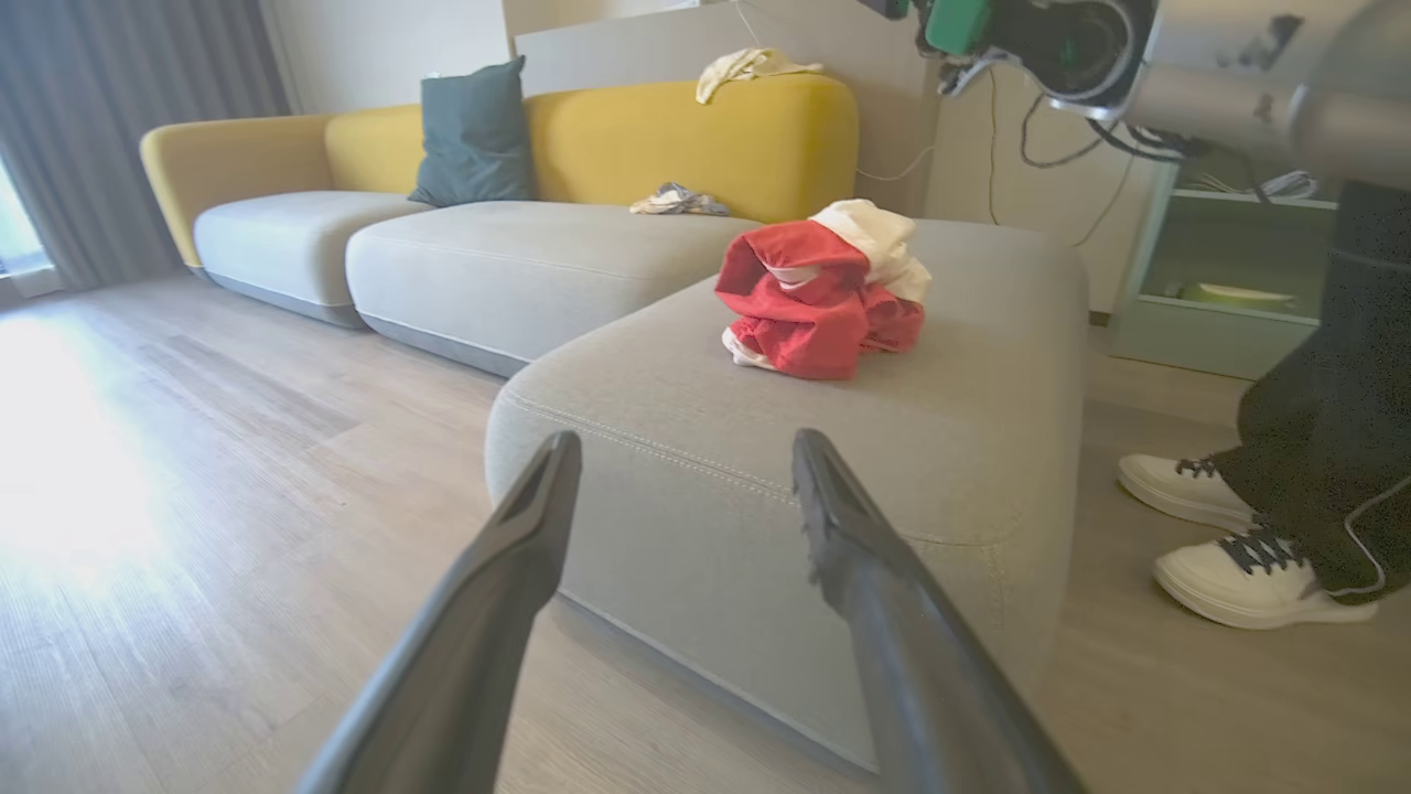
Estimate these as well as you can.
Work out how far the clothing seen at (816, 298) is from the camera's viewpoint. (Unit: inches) Depth: 19.7 inches.
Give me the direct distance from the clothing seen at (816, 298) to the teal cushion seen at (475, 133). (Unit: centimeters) roughly 151.4 centimeters
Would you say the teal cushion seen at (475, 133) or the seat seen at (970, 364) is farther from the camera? The teal cushion, I'd say.
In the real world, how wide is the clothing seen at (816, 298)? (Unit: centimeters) 20.5 centimeters
